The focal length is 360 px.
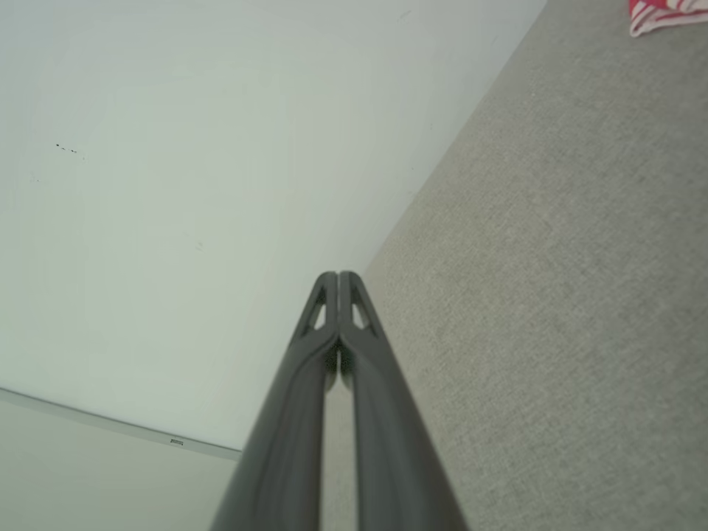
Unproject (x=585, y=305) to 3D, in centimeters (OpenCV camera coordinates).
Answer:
(11.4, 2.0, 18.2)

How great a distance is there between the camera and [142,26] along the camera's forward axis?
483mm

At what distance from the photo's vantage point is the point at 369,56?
51.4cm

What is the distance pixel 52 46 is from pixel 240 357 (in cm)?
69.0

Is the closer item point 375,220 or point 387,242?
point 387,242

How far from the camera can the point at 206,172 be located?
0.605m

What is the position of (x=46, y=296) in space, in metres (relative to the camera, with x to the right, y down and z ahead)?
(-0.687, 0.070, 0.755)

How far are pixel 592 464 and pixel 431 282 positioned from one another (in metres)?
0.178

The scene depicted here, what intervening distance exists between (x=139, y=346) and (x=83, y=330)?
0.131 meters

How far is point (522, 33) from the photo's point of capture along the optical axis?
49.9cm

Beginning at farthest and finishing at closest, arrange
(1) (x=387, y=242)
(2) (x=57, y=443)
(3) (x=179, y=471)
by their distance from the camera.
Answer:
(3) (x=179, y=471) > (2) (x=57, y=443) > (1) (x=387, y=242)

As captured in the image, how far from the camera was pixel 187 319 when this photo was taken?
0.797 metres

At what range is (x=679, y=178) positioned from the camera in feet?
0.536

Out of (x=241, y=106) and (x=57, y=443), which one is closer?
(x=241, y=106)

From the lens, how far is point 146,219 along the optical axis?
65.4 centimetres

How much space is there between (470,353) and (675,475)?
11.8 centimetres

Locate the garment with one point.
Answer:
[675,11]

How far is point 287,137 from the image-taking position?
576 millimetres
